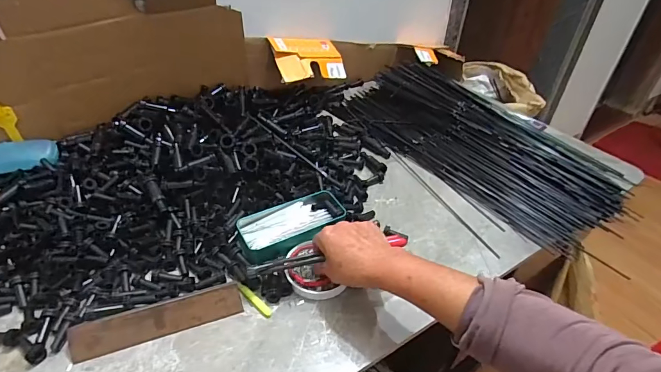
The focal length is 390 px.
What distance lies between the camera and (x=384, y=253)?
1.376 feet

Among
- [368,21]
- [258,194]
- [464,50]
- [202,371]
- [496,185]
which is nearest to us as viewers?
[202,371]

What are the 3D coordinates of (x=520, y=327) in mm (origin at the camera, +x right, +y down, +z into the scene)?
(153, 114, 313)

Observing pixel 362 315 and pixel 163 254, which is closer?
pixel 362 315

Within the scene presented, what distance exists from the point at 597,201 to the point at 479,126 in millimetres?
252

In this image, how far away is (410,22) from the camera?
1.154m

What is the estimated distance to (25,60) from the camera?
0.633 metres

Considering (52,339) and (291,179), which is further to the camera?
(291,179)

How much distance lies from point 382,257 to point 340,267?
52 mm

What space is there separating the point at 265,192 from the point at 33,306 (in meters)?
0.323

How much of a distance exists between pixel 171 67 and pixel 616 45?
101.51 inches

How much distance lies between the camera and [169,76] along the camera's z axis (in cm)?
77.9

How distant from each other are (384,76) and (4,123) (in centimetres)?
77.3

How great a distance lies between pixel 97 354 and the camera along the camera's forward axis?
0.424m

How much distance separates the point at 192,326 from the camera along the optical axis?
45.6cm

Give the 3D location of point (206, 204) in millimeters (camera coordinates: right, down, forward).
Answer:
(-191, 28, 595)

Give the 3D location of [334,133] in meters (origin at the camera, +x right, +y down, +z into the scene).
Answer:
(0.009, -0.113, 0.827)

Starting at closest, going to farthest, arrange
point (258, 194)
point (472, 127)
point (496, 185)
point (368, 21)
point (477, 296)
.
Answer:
point (477, 296) → point (258, 194) → point (496, 185) → point (472, 127) → point (368, 21)

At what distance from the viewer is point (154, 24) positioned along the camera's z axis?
69.4cm

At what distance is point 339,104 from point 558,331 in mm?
719

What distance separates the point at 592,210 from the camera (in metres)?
0.638

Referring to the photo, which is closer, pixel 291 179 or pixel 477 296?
pixel 477 296

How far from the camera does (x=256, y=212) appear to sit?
57.6 cm
